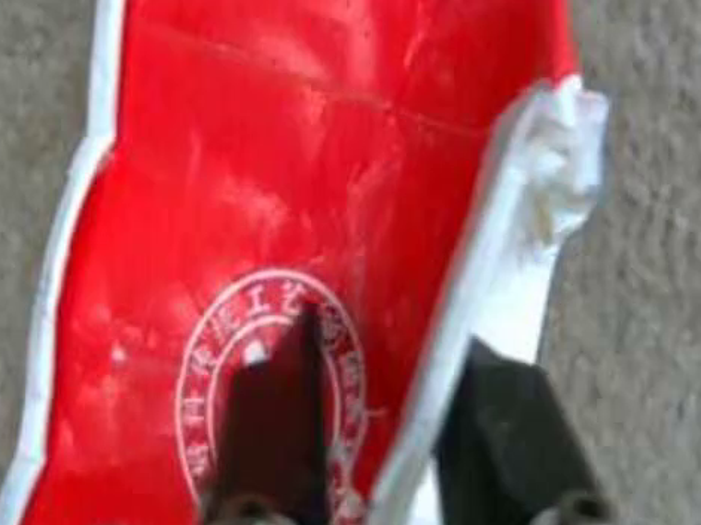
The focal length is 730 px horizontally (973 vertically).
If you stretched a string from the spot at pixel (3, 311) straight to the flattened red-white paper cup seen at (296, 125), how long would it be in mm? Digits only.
67
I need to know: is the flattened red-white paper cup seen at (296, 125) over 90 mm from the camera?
yes
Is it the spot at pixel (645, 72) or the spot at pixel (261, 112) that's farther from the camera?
spot at pixel (645, 72)
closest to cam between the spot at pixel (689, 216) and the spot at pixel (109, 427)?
spot at pixel (109, 427)
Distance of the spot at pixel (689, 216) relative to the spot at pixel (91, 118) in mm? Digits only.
117
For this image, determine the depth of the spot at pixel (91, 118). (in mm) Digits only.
137
